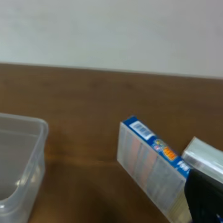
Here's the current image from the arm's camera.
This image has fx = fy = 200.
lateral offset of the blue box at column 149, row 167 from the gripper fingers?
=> 8.6 centimetres to the right
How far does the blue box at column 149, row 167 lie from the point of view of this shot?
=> 27.2 centimetres
